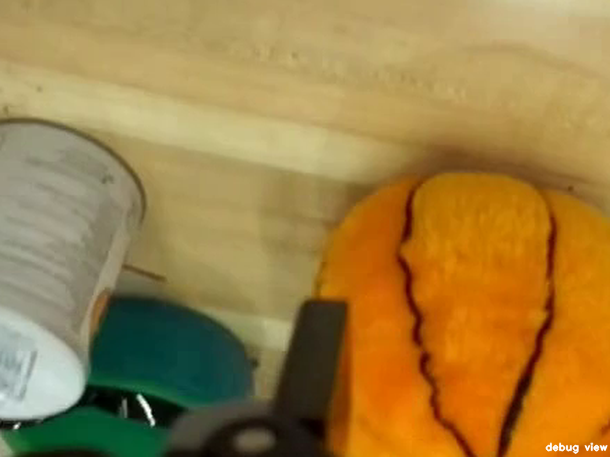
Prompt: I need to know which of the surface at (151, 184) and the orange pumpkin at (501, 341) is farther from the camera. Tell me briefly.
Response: The surface at (151, 184) lies farther out.

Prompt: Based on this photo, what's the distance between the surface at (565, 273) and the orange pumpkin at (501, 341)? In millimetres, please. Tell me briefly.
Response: Straight line: 33 millimetres.

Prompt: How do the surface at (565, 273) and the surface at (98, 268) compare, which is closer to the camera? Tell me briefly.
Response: The surface at (565, 273) is nearer.

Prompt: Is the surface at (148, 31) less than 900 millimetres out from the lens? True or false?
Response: true

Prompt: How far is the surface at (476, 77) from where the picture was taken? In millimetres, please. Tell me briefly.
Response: Roughly 357 millimetres from the viewpoint.

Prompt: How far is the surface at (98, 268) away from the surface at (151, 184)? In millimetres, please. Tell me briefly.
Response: Straight line: 50 millimetres.

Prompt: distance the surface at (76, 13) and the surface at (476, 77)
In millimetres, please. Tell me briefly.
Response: About 140 millimetres.

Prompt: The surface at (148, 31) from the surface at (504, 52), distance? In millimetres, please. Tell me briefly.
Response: My estimate is 125 millimetres.

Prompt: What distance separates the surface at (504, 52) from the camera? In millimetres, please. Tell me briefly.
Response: Maybe 345 millimetres.

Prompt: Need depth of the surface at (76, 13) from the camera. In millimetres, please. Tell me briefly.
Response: Close to 368 millimetres.

